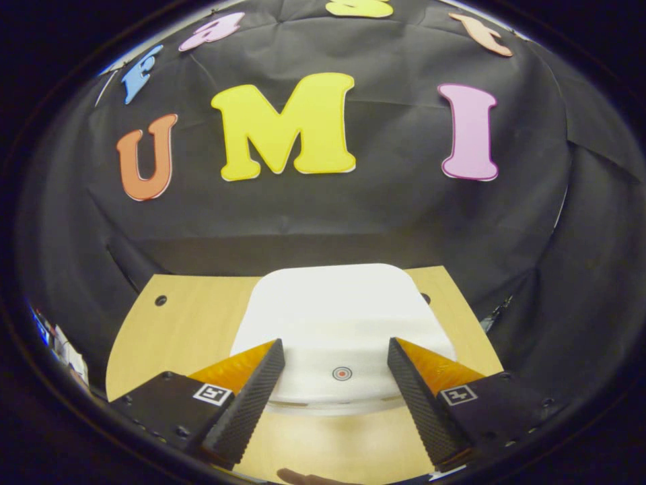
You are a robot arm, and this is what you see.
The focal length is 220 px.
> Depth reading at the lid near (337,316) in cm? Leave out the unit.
21
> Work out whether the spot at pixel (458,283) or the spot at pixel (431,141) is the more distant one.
spot at pixel (458,283)
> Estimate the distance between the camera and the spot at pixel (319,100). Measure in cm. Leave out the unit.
39
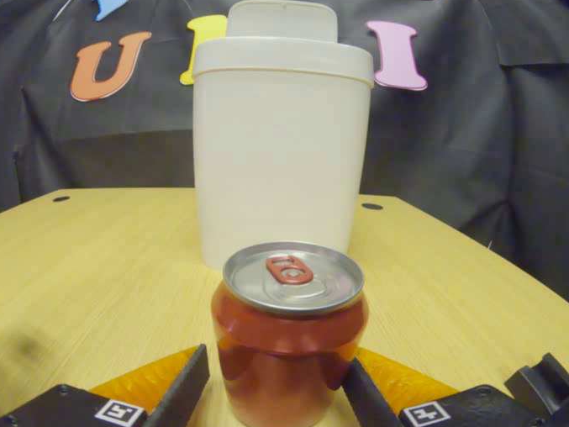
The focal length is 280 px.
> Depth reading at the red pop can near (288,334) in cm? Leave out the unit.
8
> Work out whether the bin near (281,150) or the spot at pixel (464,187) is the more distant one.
spot at pixel (464,187)
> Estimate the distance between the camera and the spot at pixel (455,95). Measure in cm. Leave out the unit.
65
